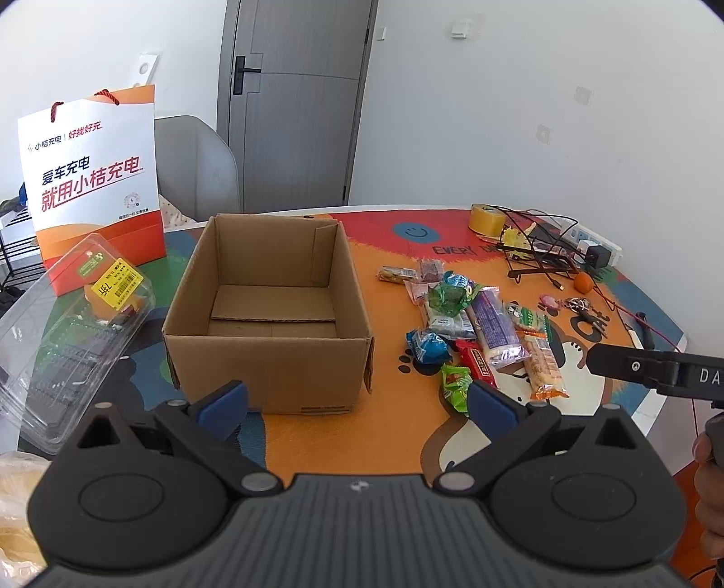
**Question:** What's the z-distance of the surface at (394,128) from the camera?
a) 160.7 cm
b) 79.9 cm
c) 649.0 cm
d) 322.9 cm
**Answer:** a

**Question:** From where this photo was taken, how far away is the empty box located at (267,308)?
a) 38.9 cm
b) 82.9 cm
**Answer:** a

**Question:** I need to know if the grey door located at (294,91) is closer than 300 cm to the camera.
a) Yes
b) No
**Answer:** a

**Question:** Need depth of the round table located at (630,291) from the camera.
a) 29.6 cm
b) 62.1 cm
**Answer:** b

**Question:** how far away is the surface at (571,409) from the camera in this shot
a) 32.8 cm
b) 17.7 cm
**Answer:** a

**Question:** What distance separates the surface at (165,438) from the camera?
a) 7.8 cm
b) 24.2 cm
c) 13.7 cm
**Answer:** a

